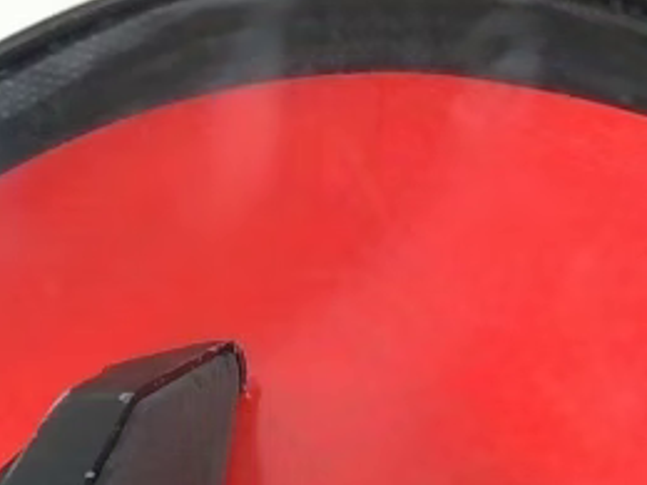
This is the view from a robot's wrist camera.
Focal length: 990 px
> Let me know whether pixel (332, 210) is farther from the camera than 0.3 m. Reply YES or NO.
NO
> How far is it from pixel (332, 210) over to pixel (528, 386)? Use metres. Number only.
0.03
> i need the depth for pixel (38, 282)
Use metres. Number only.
0.12
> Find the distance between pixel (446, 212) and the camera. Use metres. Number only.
0.12
